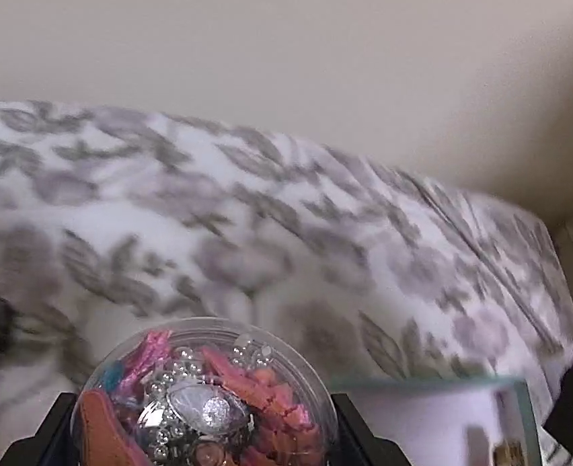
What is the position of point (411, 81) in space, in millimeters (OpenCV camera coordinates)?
(129, -151, 380)

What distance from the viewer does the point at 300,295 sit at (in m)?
0.287

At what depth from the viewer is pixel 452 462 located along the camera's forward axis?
241mm

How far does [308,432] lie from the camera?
0.097 meters

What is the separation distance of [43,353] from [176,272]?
0.337 feet

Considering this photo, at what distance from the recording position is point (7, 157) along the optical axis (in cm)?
28.6

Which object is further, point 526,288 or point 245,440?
point 526,288

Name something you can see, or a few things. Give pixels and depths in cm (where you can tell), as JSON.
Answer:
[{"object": "clear ball", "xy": [203, 450]}, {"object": "teal-edged white box", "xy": [517, 403], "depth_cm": 27.2}]

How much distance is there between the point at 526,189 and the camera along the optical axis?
19.10 inches

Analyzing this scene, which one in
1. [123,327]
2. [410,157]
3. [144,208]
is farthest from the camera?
[410,157]

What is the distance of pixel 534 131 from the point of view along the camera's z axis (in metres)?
0.421

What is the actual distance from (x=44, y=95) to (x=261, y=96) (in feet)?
0.703

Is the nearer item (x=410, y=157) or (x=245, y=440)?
(x=245, y=440)

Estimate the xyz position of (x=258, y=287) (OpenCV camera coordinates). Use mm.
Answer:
(-19, 37, 280)

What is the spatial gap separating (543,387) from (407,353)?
0.168 metres

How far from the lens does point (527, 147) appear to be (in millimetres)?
438

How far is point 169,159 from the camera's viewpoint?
33.1 centimetres

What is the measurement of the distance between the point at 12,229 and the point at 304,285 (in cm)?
21.4
